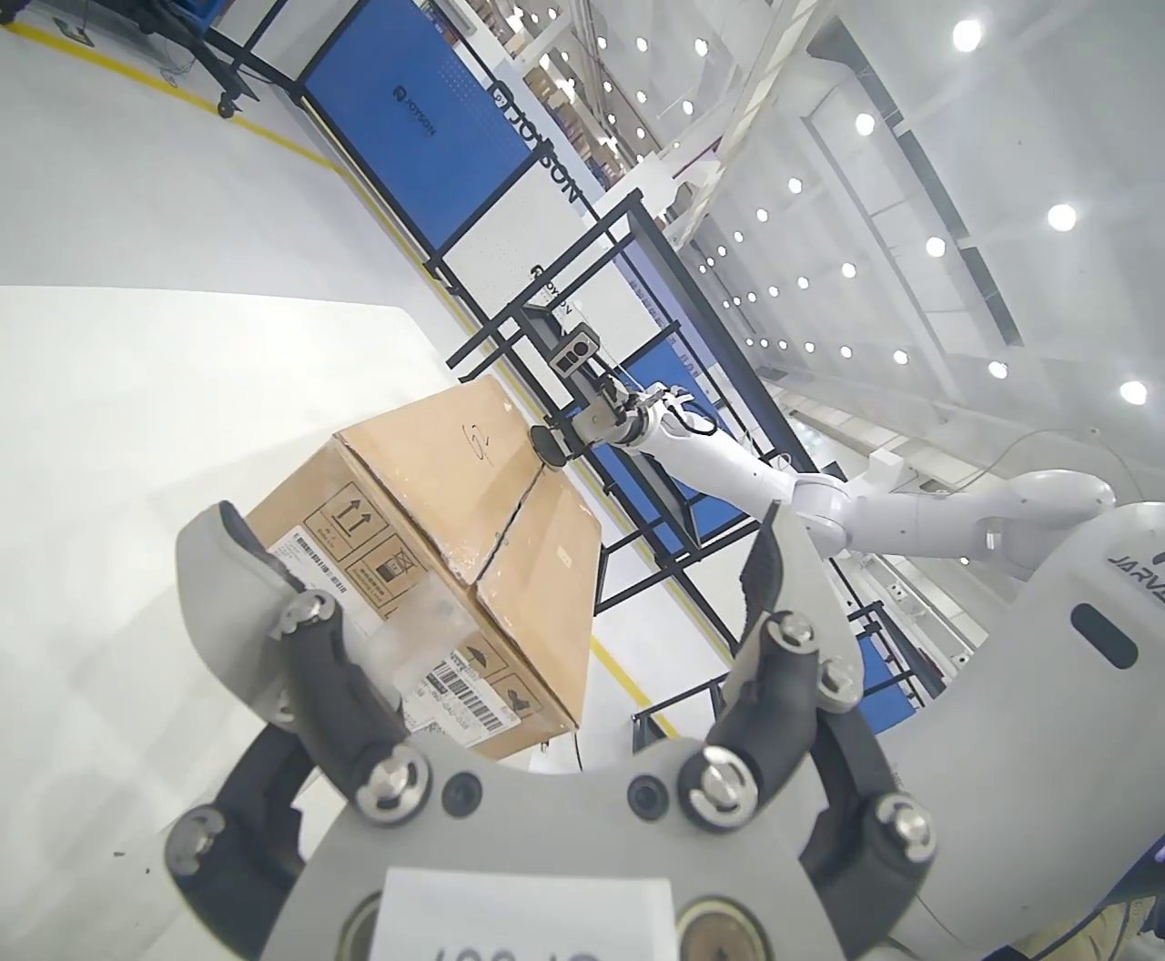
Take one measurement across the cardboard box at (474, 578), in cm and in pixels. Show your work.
Real size ~ 23.2 cm
Opposite edges: (351, 427), (581, 710)
Apparent size = sqrt((581 - 351)**2 + (710 - 427)**2) = 365 px
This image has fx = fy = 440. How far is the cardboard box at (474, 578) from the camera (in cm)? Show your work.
Distance = focal length * real size / apparent size = 440 * 23.2 / 365 = 28.0 cm
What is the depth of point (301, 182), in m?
2.184
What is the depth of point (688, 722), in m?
2.215
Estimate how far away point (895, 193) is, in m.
4.246
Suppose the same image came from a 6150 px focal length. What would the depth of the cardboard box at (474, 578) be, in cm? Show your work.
Distance = focal length * real size / apparent size = 6150 * 23.2 / 365 = 390.9 cm
